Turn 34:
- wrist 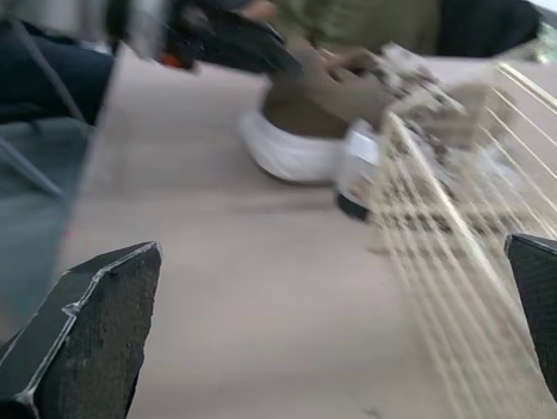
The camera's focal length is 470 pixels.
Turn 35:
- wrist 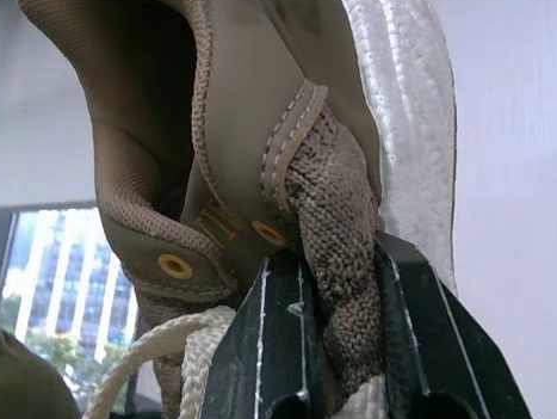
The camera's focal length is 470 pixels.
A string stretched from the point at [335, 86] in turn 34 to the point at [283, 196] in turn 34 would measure 9.4cm.
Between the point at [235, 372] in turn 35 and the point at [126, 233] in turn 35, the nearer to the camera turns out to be the point at [235, 372] in turn 35.
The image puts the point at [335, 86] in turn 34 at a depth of 36.0cm.
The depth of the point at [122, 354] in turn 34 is 8.1cm.
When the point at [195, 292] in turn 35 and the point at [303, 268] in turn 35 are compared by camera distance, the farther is the point at [195, 292] in turn 35.
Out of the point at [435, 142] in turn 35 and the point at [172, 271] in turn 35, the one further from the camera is the point at [435, 142] in turn 35.
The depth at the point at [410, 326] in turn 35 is 6.5cm.
